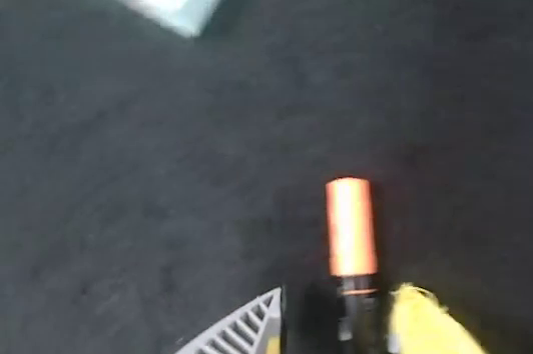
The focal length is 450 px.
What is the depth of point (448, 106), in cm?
13.1
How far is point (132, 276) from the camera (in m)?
0.141
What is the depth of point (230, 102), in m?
0.139
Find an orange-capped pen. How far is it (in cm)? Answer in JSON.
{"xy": [351, 229], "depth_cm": 12.5}
